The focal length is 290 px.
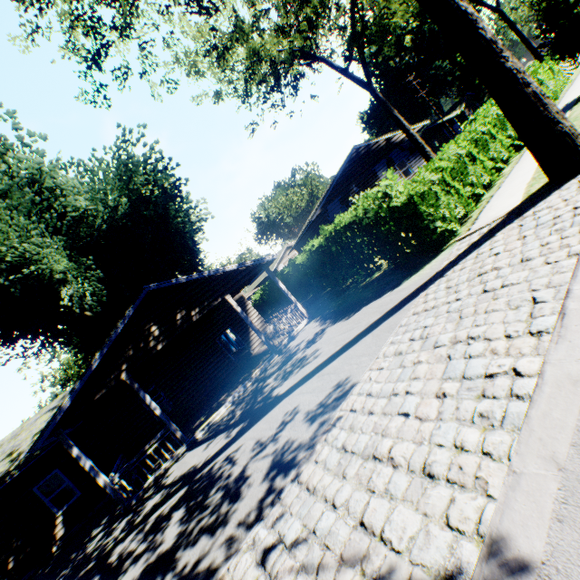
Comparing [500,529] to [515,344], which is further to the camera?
[515,344]

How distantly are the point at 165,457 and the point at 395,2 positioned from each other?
2982 centimetres

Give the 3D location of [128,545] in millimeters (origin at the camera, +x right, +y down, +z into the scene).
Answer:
(-4125, 6505, 7395)

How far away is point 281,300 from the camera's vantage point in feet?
95.0

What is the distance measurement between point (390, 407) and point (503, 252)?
13.6ft

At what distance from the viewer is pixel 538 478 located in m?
2.38

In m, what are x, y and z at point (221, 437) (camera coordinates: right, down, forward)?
(-2.19, 4.71, 9.27)

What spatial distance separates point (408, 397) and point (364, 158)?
913 inches

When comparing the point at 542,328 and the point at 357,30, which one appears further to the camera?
the point at 357,30

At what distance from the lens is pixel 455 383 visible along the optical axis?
3.86m

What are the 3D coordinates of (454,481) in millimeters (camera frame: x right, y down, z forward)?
(1606, 1872, 2832)

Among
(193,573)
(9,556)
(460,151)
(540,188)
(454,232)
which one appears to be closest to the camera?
(193,573)

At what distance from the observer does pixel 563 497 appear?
2.18 meters

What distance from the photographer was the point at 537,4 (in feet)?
42.1

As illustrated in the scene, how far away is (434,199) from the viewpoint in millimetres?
8805

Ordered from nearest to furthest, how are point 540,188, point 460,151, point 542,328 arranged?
point 542,328
point 540,188
point 460,151

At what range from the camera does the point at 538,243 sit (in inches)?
211

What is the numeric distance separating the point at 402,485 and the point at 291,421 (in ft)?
12.3

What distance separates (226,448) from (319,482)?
4.85 metres

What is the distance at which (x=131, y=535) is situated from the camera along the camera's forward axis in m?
7.79

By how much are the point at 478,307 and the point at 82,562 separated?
1304 centimetres

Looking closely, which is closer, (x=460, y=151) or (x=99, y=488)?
(x=460, y=151)

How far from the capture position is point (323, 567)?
3035 millimetres
